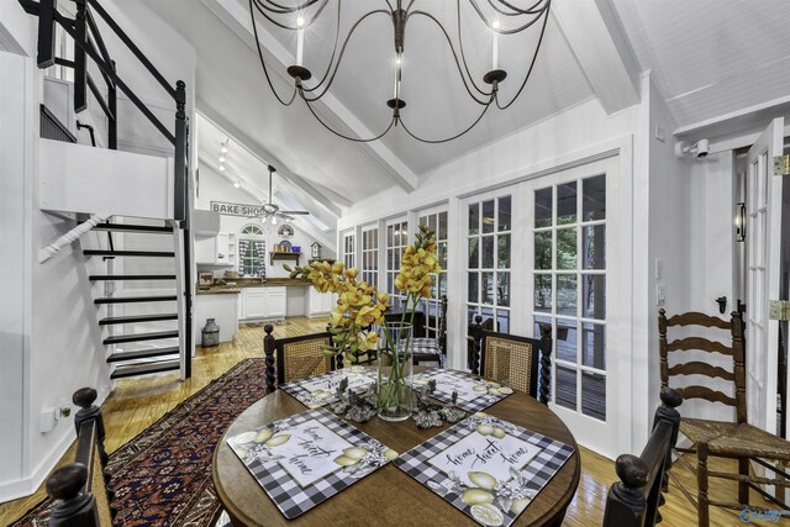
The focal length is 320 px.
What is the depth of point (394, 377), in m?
1.141
